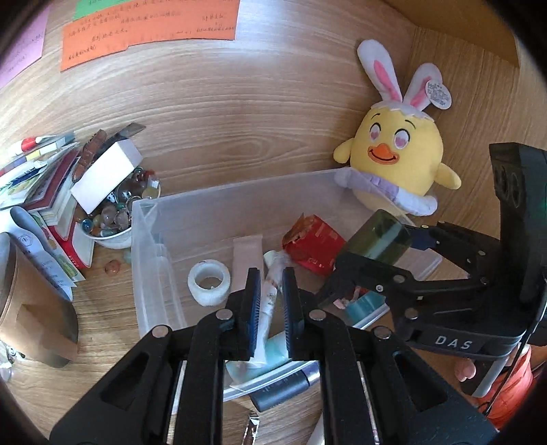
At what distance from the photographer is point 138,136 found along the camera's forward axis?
19.8cm

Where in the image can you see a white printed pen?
[267,298]

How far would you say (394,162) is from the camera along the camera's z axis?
0.783 feet

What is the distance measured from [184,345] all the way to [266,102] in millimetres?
271

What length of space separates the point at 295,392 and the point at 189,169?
27.3cm

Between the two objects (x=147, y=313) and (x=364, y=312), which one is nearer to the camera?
(x=147, y=313)

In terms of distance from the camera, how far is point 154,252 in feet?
0.592

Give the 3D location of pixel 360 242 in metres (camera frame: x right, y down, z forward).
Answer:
(0.063, 0.015, 0.142)

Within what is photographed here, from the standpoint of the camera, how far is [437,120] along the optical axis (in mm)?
244

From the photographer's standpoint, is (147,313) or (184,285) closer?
(147,313)

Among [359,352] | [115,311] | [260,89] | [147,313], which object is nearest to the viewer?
[359,352]

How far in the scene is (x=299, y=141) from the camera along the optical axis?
30.7 centimetres

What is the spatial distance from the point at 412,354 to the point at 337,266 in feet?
0.288

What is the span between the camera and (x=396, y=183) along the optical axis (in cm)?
24.0

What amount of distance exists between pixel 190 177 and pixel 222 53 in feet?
0.551

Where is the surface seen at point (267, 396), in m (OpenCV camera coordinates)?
(-0.004, 0.122, 0.109)

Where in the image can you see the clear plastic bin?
[150,260]

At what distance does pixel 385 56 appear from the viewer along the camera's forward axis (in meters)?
0.204

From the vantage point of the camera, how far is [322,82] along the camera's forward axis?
9.72 inches
